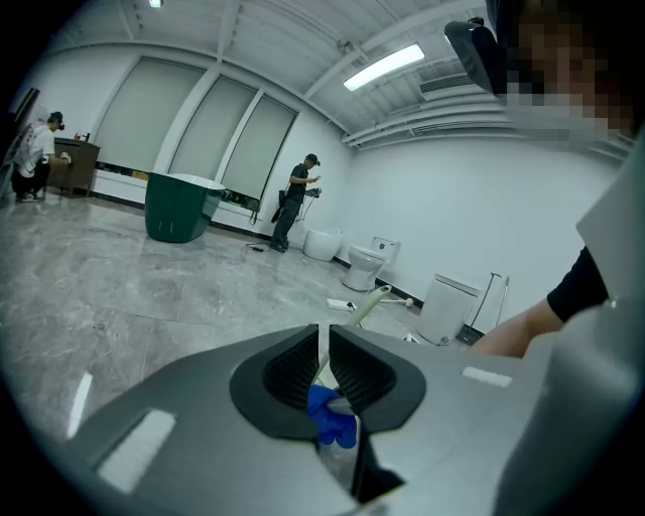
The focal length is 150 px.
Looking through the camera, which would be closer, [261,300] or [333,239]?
[261,300]

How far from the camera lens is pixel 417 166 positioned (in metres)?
1.912

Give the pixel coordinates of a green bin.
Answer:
(179, 207)

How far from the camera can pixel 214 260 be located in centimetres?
99.4

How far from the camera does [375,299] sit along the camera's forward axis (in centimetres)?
28.1

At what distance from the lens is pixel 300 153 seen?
2.475 m

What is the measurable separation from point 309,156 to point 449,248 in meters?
2.242

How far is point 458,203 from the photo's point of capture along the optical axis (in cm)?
146.1

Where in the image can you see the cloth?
(327, 413)

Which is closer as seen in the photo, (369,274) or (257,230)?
(369,274)

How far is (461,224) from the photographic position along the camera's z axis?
1.425 meters

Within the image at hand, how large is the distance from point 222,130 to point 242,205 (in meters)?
1.297

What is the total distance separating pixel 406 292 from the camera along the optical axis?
1829mm

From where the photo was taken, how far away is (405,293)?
1822mm

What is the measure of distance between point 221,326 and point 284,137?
3034 mm

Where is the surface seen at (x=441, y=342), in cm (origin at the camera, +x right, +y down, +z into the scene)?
(81.2, 61.2, 81.9)

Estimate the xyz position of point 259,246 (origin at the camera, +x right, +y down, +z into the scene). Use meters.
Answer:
(-0.892, -0.111, 1.966)

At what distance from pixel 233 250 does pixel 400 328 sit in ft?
5.377

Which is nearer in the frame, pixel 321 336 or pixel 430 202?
pixel 321 336
